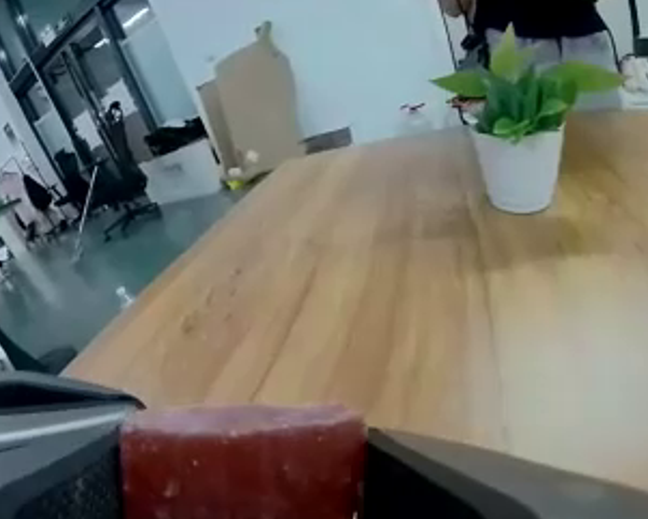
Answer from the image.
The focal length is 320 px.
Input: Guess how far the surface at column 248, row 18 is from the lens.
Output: 261.9 centimeters
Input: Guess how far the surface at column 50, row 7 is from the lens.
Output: 286.4 centimeters
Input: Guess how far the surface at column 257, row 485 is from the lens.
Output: 6.6 centimeters
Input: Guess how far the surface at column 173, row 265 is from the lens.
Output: 52.3 centimeters
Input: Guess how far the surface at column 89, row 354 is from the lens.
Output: 35.2 centimeters
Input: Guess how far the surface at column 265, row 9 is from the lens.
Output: 255.0 centimeters
